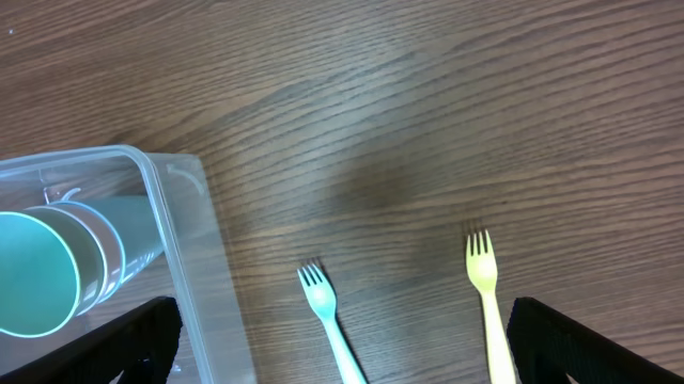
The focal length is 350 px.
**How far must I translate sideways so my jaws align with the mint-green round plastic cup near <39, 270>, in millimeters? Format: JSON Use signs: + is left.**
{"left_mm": 186}

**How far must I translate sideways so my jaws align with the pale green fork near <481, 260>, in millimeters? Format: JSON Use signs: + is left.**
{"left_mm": -123}

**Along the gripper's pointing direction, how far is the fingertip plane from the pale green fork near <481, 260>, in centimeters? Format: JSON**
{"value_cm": 18}

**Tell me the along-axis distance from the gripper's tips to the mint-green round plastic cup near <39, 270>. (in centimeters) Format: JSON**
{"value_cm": 10}

